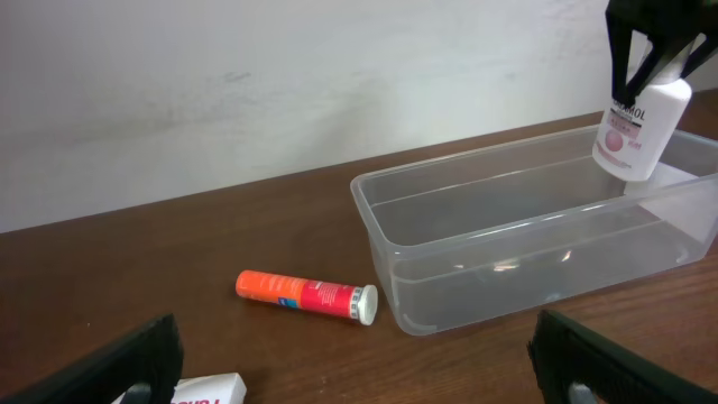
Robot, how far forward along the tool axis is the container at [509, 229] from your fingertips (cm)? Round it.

around 16 centimeters

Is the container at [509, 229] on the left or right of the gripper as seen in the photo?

right

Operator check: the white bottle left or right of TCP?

right

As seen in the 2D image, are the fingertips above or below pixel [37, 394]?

above

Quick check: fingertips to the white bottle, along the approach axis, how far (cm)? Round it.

around 24 centimeters

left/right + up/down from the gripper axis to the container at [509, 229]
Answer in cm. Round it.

right by 11 centimeters, down by 6 centimeters

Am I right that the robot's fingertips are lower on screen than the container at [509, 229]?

yes

